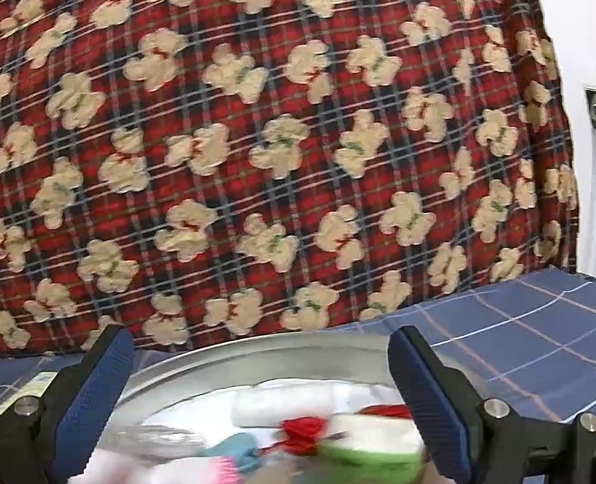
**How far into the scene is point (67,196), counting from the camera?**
381 mm

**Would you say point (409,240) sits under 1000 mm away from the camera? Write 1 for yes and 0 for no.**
1

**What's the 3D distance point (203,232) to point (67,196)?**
175 mm

